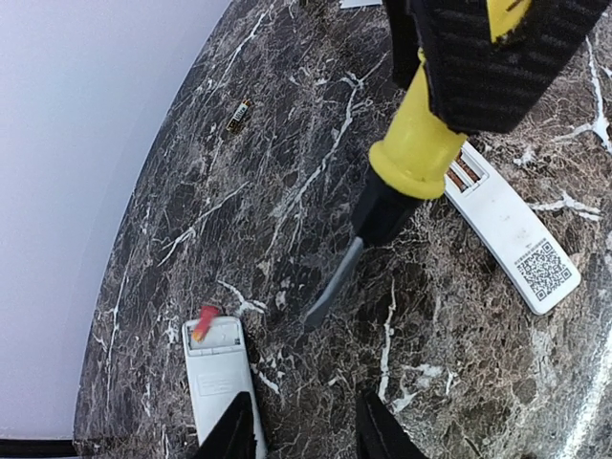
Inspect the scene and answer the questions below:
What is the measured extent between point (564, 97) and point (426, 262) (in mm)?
171

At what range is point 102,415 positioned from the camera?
1.320ft

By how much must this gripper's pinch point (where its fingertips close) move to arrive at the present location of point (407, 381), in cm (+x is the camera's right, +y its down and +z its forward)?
(7.2, 4.7, 10.4)

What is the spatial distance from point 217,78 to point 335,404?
17.83 inches

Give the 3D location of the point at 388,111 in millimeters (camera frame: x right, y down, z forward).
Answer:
(79, -103, 265)

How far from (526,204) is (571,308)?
7.2 centimetres

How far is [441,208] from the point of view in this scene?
0.218 meters

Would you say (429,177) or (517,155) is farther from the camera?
(517,155)

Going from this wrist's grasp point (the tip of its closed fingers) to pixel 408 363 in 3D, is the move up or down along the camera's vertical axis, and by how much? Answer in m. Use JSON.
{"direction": "down", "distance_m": 0.036}

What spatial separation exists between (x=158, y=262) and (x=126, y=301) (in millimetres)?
95

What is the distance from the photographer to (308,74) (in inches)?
13.26

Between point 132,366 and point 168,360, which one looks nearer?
point 168,360

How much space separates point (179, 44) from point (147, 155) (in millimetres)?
227

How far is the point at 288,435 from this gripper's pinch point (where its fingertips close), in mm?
179

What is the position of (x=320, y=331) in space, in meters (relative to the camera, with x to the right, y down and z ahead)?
(0.018, 0.077, 0.244)

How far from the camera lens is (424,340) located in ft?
0.653

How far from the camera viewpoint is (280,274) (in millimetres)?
282

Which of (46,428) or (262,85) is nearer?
(262,85)

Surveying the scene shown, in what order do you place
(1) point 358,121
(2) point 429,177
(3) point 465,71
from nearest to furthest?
(3) point 465,71
(2) point 429,177
(1) point 358,121

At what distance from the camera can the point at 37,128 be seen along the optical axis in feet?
1.257

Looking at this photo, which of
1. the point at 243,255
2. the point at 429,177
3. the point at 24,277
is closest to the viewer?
the point at 429,177

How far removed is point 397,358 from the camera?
20.6 cm

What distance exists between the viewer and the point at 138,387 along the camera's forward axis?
36.1cm

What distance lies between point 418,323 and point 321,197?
5.21 inches

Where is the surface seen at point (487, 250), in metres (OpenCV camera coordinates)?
(0.124, 0.013, 0.191)

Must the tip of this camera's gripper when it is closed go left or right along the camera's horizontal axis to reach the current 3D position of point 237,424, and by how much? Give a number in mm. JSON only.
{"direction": "left", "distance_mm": 17}

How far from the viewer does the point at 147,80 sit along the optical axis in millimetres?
503
